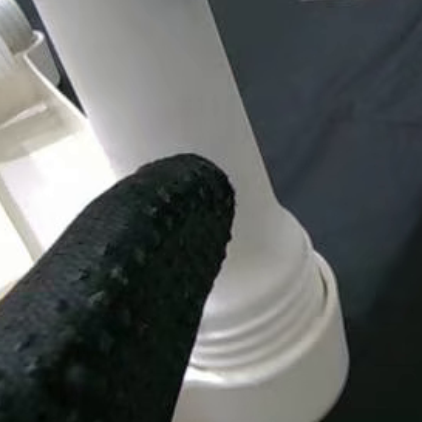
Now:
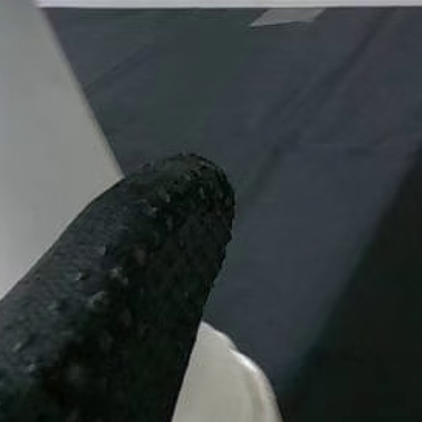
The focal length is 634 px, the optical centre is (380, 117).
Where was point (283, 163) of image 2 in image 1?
[337, 132]
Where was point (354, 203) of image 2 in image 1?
[407, 172]
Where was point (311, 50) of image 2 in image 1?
[362, 26]
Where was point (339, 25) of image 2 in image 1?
[389, 3]
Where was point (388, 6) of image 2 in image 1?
out of view
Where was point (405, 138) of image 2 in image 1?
out of view
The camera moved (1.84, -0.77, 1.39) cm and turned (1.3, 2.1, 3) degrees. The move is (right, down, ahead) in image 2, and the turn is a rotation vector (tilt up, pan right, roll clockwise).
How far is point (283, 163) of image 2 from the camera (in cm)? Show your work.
Same point in image 1: (337, 132)
Lens distortion: small
Corrected for the turn = (337, 132) rotated by (-1.3, -2.1, -3) degrees = (315, 149)
Parallax in x = 315 - 283 = 32 px
Pixels from centre = 315 - 380 = -65 px
Depth = (focal length * move right - pixels from centre * move ahead) / parallax = (634 * 1.84 - (-65) * 1.39) / 32 = (1166.56 - (-90.35)) / 32 = 1256.91 / 32 = 39.3 cm
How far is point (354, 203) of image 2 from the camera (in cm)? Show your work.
Same point in image 1: (407, 172)
Lens distortion: small
Corrected for the turn = (407, 172) rotated by (-1.3, -2.1, -3) degrees = (387, 186)
Parallax in x = 387 - 354 = 33 px
Pixels from centre = 387 - 380 = 7 px
Depth = (focal length * move right - pixels from centre * move ahead) / parallax = (634 * 1.84 - 7 * 1.39) / 33 = (1166.56 - 9.73) / 33 = 1156.83 / 33 = 35.1 cm
